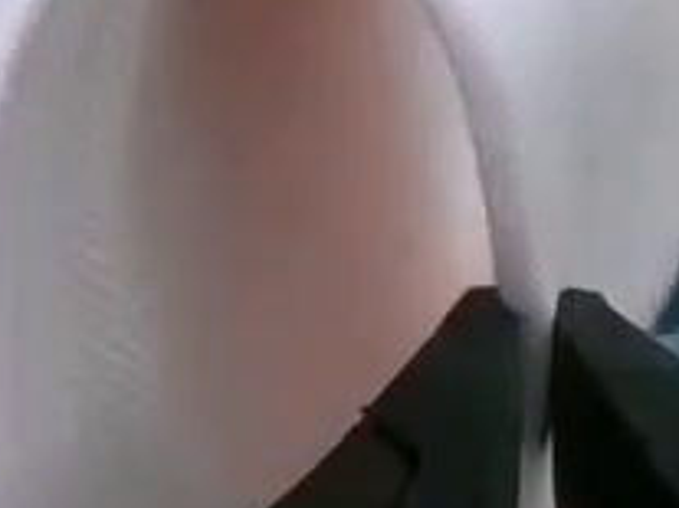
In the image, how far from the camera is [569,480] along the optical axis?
88 mm

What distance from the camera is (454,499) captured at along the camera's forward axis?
0.213 ft

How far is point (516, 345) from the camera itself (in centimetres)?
9.2

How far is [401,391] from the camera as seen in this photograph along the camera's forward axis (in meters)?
0.082

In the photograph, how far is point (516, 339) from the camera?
9.2 centimetres

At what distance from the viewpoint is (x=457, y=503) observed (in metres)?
0.064

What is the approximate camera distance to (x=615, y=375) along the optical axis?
0.083 meters

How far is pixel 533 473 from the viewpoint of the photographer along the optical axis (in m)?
0.095
